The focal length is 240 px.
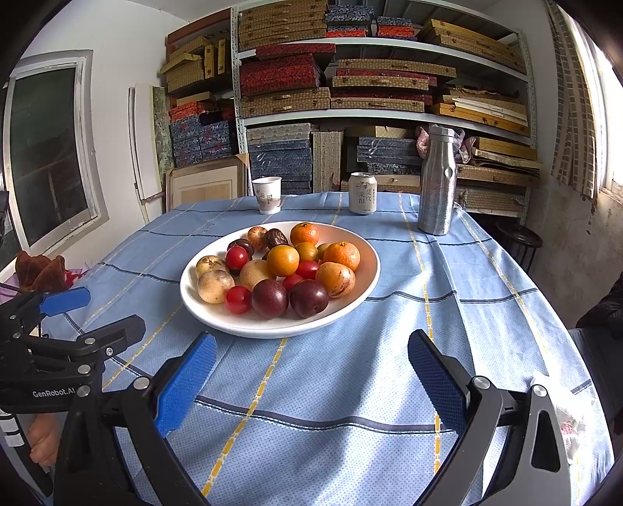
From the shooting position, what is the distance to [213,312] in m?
0.25

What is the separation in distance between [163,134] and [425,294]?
186.9 centimetres

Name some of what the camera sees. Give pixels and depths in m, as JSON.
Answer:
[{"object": "tall silver metal bottle", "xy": [436, 187], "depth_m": 0.388}, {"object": "light blue checked tablecloth", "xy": [351, 389], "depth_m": 0.177}]

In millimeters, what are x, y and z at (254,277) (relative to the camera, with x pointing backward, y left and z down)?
(-276, 68, 14)

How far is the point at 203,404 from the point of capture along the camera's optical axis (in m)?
0.17

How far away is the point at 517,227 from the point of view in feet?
3.57

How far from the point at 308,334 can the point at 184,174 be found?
5.169 feet

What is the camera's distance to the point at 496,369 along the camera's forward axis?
0.541 feet

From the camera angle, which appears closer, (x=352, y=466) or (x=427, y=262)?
(x=352, y=466)

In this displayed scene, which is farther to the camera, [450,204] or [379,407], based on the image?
[450,204]

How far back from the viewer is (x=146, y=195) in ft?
4.24

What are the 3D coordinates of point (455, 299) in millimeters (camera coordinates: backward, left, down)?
(-248, -169, 41)

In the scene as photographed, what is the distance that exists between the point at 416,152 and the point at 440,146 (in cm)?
99.4

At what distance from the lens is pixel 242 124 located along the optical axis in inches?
48.90

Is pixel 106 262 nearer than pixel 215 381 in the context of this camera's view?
No

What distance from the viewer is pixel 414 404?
158 mm

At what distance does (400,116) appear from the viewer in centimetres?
107.5

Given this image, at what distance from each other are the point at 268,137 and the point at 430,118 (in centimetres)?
96.4
